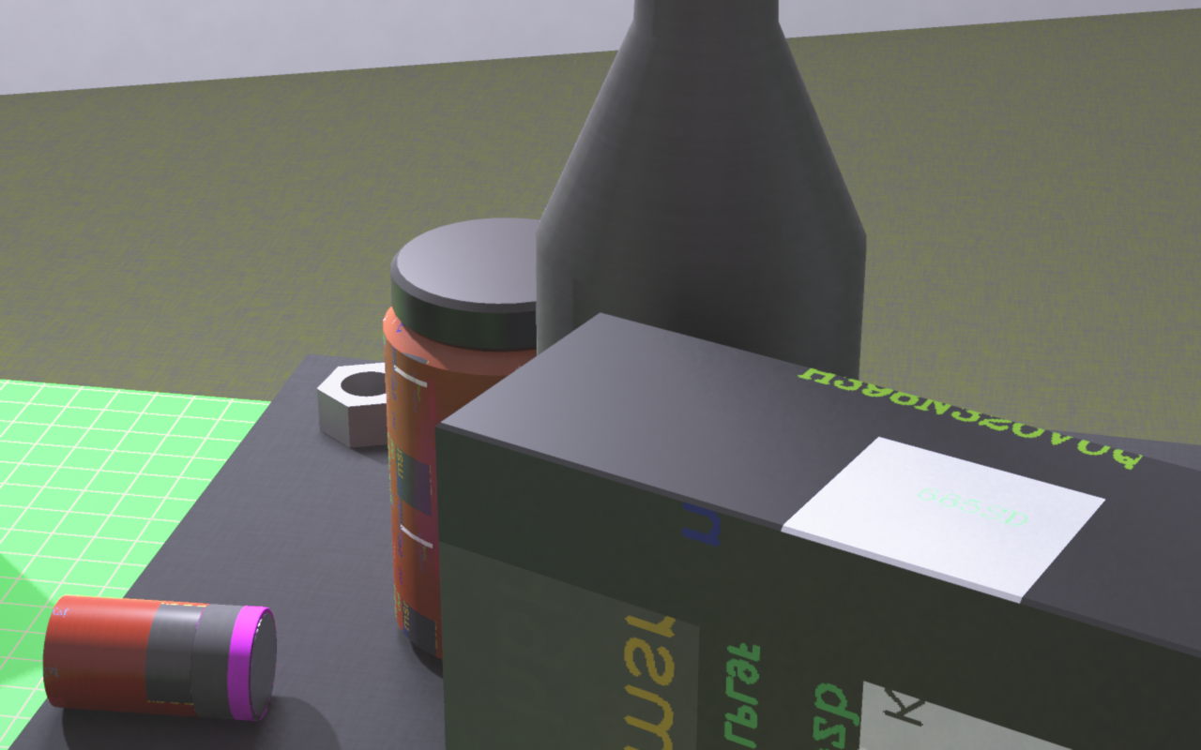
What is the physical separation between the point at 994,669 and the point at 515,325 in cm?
28.3

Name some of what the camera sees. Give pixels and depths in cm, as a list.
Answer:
- nut (355, 405): 82.8 cm

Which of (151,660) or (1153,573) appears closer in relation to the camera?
(1153,573)

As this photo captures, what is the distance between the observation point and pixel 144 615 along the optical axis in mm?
676

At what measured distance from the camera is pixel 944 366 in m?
2.957

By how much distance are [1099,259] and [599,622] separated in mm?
2914

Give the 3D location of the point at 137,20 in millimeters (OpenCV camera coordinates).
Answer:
(-758, -582, 3838)

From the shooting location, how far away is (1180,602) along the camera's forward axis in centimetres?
38.1

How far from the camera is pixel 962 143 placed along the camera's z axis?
365.3cm

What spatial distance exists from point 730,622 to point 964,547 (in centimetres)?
4.6

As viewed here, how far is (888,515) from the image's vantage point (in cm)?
40.6

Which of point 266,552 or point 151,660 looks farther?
point 266,552

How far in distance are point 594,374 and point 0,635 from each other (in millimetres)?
339

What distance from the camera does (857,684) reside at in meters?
0.407

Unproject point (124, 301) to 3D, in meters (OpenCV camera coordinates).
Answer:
(-0.635, -0.098, 3.124)

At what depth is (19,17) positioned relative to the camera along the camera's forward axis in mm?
3792

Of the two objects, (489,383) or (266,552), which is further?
(266,552)

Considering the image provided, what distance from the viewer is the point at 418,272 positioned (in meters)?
0.669
